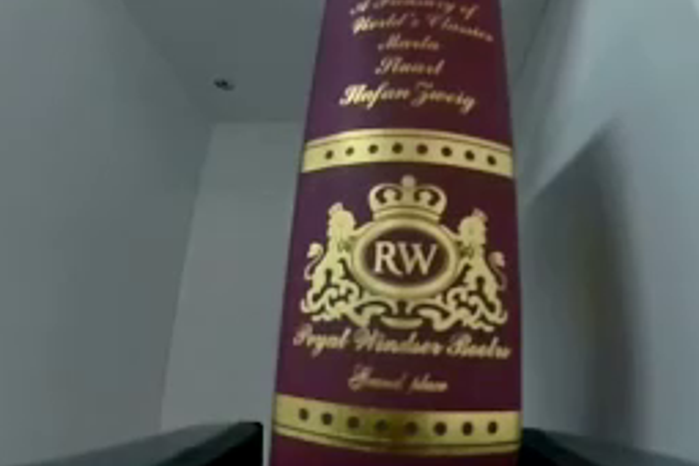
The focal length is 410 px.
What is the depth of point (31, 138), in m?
0.16
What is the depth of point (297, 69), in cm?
27.7
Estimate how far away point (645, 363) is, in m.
0.11
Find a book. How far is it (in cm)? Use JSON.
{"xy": [407, 357], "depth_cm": 7.1}
